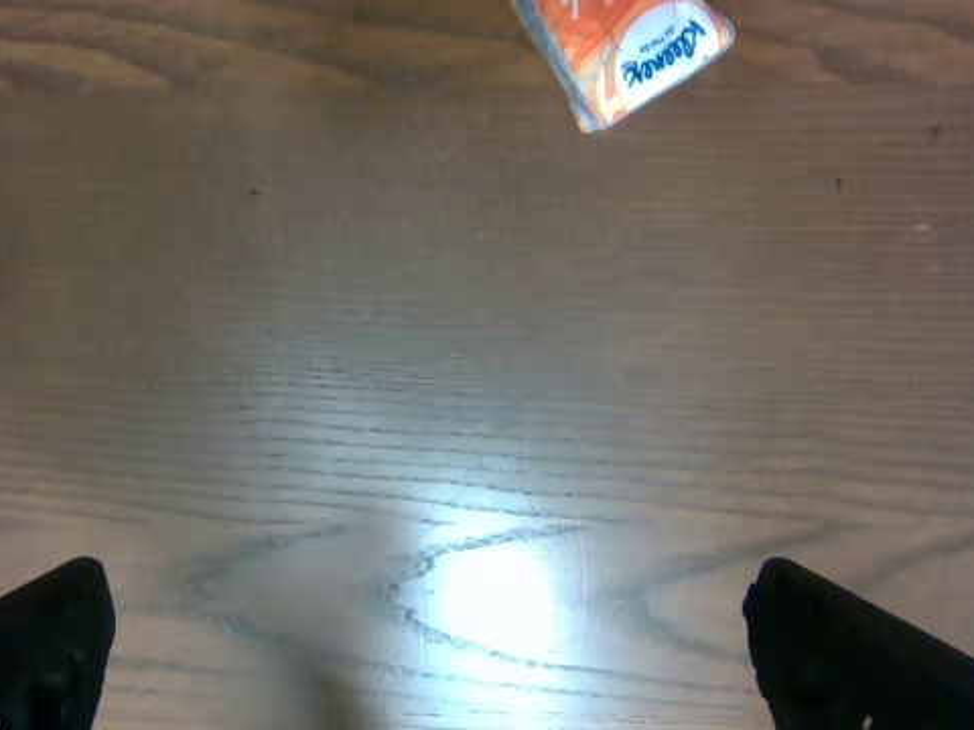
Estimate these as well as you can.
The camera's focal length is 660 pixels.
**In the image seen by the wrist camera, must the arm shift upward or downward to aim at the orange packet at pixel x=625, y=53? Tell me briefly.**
Up.

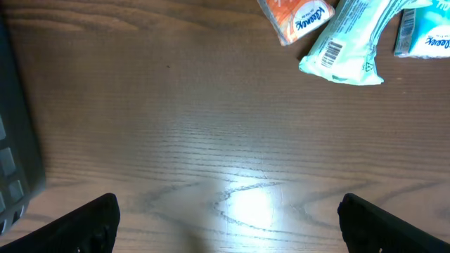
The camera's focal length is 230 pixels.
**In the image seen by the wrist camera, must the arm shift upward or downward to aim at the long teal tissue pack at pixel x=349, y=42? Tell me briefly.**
Up.

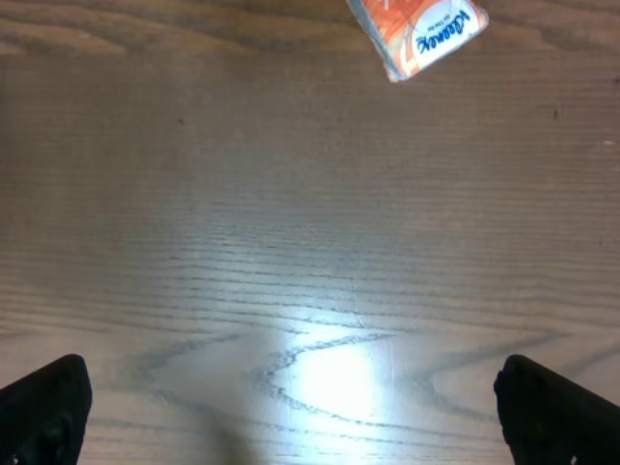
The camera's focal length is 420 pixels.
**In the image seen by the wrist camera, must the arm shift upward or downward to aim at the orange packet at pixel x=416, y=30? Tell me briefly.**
Up.

